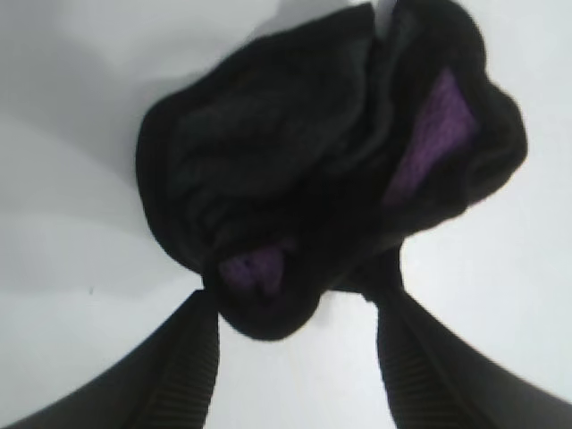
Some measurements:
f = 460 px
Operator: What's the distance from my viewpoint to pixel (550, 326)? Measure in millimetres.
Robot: 194
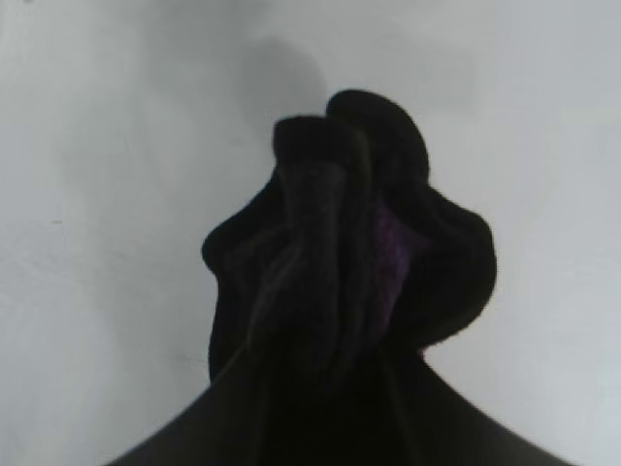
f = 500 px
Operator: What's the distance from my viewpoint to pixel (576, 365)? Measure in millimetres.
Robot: 218
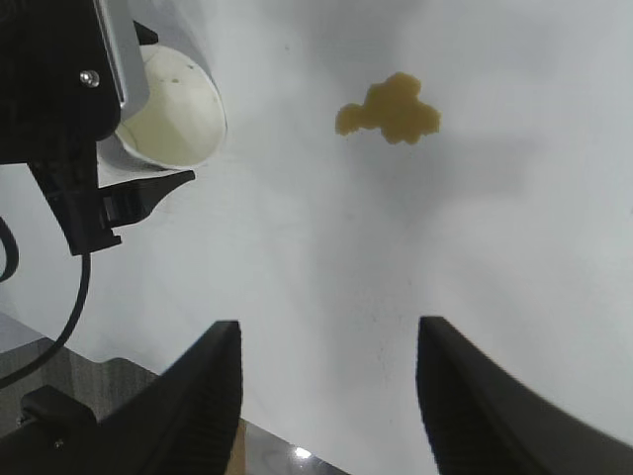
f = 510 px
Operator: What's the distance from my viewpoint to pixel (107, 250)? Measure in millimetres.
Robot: 442
